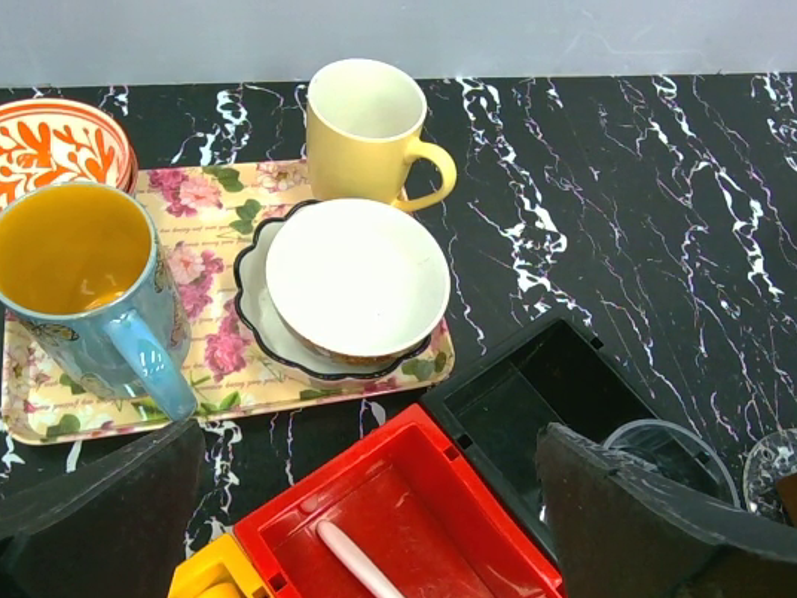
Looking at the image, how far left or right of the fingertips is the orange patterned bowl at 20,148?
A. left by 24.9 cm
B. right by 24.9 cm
A.
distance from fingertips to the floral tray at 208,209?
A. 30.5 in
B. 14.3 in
B.
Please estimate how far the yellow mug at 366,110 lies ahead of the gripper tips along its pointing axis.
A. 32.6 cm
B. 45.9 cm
A.
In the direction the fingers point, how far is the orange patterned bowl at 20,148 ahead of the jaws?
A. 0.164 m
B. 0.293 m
B.
